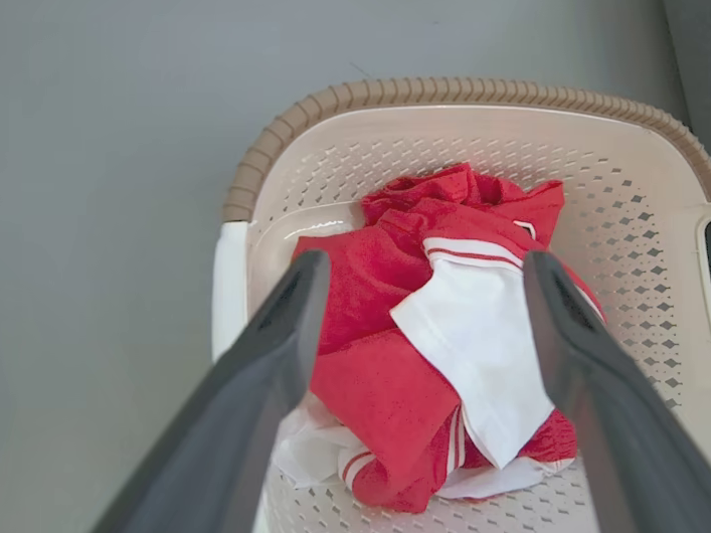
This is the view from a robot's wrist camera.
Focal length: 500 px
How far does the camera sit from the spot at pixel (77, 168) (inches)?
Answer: 11.2 in
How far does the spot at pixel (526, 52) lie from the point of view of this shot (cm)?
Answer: 42.6 cm
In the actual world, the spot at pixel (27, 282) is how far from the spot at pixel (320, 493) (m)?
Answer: 0.190 m
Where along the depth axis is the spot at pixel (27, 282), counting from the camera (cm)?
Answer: 27.3 cm
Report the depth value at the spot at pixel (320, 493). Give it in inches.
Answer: 10.6 in
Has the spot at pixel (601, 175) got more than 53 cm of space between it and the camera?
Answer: No
